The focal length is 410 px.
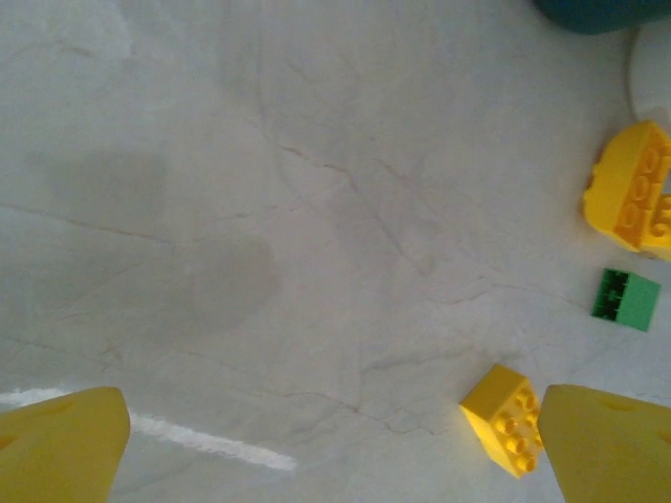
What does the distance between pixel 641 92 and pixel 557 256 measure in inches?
4.00

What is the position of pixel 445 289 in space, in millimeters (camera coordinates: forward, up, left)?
(195, -17, -55)

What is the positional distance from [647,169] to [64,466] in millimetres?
278

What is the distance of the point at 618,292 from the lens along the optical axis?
0.809ft

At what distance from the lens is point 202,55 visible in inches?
5.22

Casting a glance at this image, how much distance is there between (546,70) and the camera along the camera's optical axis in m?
0.205

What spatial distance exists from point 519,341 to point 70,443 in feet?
0.703

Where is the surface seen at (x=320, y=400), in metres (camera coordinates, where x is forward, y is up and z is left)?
(0.172, -0.062, 0.004)

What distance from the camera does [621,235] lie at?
0.710 ft

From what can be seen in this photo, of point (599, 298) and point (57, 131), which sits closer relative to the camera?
point (57, 131)

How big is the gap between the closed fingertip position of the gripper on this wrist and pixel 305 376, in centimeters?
7.7

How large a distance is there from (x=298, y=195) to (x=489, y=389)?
13.9cm

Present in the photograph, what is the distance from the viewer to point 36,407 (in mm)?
79

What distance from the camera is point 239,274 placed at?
149 mm

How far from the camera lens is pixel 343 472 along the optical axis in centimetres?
18.3

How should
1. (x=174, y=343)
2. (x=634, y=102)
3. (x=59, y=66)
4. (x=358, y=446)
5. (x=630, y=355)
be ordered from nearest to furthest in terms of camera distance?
(x=59, y=66), (x=174, y=343), (x=358, y=446), (x=634, y=102), (x=630, y=355)

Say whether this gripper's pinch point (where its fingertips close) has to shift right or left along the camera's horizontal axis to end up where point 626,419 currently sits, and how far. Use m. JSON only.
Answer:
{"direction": "right", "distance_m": 0.051}

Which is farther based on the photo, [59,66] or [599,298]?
[599,298]

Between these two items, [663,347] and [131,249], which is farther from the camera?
[663,347]

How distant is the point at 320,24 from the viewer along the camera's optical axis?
5.86 inches

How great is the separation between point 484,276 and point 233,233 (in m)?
0.128

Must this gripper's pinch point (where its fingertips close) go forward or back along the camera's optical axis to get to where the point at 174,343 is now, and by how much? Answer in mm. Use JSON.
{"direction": "forward", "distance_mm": 49}

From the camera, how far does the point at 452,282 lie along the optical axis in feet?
0.643

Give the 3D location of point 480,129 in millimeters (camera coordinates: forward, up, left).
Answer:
(190, 57, -70)

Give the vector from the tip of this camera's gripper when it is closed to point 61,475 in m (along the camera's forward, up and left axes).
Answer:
(-0.021, -0.004, 0.048)

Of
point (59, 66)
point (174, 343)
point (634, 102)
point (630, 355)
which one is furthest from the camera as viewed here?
point (630, 355)
